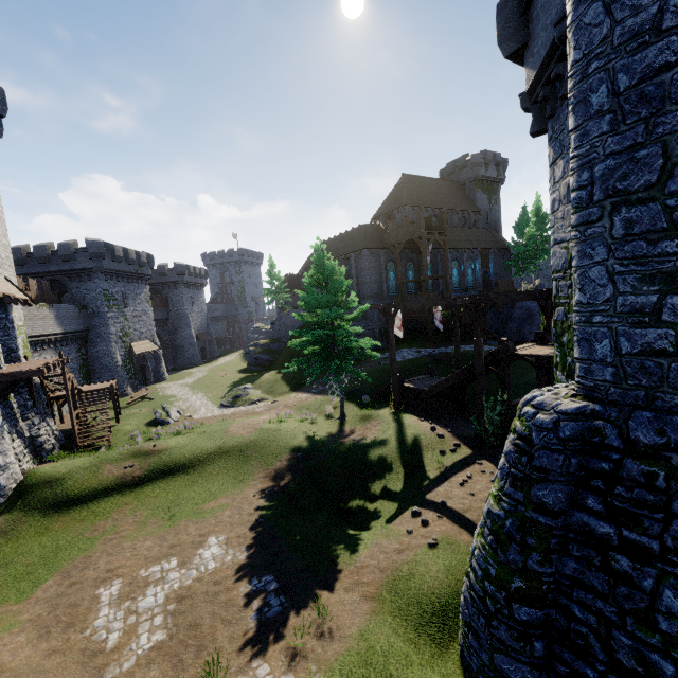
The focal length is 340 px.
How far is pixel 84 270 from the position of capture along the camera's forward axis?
118ft

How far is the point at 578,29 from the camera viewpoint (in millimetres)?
5012

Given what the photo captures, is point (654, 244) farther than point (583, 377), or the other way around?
point (583, 377)

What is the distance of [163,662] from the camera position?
7.59 m

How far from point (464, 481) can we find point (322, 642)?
24.9ft

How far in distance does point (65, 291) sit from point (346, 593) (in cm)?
4365

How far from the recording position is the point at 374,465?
15164mm

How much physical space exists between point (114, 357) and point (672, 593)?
4384 centimetres

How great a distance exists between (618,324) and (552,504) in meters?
2.96

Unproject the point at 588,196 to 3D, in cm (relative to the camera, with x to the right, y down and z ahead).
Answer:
(379, -217, 515)

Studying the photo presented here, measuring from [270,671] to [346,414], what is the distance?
15566mm

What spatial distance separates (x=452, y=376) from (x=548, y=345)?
15.5 ft

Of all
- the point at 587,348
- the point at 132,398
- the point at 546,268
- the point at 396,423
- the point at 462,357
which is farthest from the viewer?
the point at 546,268

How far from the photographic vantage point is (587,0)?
4.84 meters

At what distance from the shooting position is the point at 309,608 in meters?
8.35

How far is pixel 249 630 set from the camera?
7980 millimetres

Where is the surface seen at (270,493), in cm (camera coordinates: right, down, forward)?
(-297, 669, 1471)

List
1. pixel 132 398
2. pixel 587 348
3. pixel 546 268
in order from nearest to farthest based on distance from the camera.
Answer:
pixel 587 348, pixel 132 398, pixel 546 268

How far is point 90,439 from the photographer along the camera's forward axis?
22375 millimetres

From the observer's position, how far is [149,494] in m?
15.8

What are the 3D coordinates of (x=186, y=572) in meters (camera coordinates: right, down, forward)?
(-4.66, 7.17, 10.40)

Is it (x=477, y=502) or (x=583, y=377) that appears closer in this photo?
(x=583, y=377)

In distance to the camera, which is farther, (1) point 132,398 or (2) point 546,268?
(2) point 546,268
